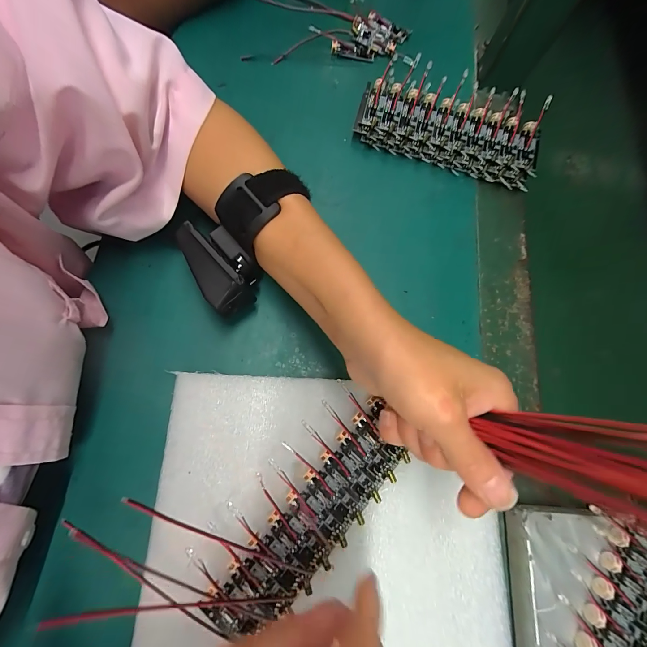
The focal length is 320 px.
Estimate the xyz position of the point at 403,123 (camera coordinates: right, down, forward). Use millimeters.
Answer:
(72, -180, 289)

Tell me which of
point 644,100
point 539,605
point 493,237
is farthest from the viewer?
point 644,100

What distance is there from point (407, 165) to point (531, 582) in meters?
0.326

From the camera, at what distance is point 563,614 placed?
0.191 meters

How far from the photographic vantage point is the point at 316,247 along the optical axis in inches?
7.08

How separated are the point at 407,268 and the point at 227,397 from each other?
20.1cm

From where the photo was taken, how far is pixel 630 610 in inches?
7.55

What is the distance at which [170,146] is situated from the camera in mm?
211

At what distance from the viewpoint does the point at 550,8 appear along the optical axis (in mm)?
275

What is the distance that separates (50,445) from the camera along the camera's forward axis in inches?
6.86

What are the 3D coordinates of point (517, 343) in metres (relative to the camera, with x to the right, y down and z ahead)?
(0.159, 0.016, 0.263)

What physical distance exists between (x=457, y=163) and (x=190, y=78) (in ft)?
0.746

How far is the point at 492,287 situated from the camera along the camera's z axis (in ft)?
0.896

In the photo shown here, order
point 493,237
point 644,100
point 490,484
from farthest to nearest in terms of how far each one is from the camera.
point 644,100, point 493,237, point 490,484

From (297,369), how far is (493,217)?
23.1cm

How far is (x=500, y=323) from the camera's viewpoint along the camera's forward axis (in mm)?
265

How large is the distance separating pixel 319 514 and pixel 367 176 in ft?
0.928

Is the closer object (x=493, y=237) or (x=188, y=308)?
(x=188, y=308)

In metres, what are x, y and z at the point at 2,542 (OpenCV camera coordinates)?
(-0.156, 0.107, 0.156)

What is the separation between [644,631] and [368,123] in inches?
15.80

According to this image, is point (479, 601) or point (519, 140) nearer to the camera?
point (479, 601)

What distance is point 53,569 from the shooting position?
195mm

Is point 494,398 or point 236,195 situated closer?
point 494,398
